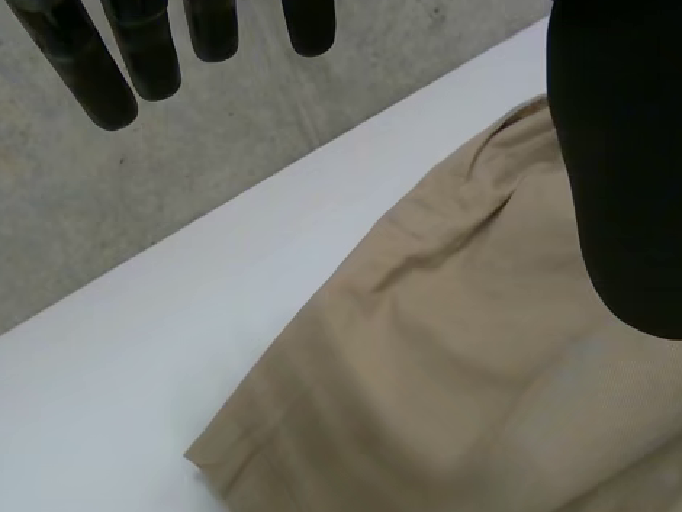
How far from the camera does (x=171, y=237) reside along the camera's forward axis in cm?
64.7

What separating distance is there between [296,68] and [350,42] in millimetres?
75

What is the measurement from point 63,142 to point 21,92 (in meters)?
0.061

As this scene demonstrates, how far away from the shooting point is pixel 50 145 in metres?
0.569

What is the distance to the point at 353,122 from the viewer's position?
0.711m

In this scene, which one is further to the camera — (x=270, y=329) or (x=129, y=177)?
(x=129, y=177)

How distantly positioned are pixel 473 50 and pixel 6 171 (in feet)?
1.895

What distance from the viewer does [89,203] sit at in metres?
0.606

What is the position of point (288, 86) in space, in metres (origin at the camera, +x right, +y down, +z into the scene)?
(-0.062, -0.198, 0.659)

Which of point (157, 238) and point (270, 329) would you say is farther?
point (157, 238)

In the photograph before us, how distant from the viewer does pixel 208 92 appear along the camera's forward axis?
0.621m

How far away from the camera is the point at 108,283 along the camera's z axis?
611 millimetres

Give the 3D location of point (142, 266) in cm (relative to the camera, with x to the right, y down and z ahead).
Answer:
(-21.7, 1.1, 61.7)

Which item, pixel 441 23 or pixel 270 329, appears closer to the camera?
pixel 270 329

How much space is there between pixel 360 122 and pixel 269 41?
0.152 metres

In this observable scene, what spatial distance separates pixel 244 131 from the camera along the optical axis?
65.5 cm

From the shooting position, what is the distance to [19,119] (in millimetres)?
548

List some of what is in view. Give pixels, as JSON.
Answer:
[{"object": "cloth", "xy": [465, 389]}]
